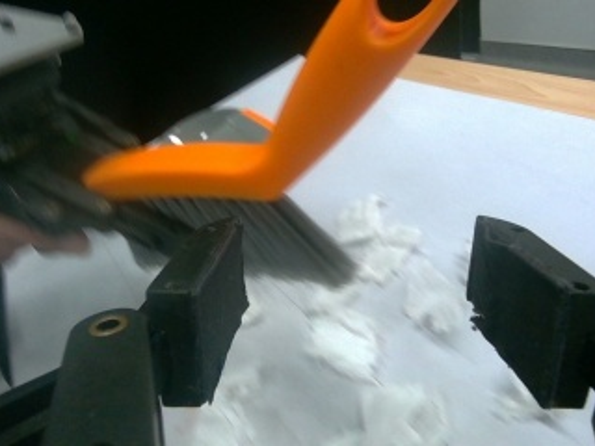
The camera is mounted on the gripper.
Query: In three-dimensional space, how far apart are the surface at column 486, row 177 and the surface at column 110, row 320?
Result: 13 inches
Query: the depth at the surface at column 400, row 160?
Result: 15 inches
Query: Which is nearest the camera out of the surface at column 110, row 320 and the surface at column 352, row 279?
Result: The surface at column 110, row 320
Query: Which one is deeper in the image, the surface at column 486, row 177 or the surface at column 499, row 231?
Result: The surface at column 486, row 177
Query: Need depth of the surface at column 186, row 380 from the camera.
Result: 3 inches
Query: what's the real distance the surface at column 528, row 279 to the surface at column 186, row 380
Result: 3 inches
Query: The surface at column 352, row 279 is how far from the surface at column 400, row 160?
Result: 6 inches
